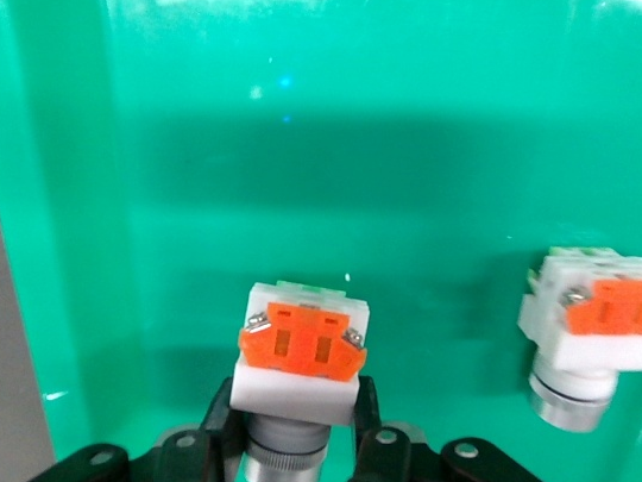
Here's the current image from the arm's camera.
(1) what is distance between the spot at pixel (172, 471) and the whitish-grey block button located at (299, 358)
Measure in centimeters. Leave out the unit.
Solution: 4.5
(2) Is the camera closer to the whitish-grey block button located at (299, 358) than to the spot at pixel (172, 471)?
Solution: nope
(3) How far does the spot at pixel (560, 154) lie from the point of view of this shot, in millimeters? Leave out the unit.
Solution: 156
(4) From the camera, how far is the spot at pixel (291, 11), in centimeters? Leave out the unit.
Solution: 13.7
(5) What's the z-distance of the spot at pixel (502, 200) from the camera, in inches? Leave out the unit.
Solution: 6.3
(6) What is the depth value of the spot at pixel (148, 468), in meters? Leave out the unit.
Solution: 0.113
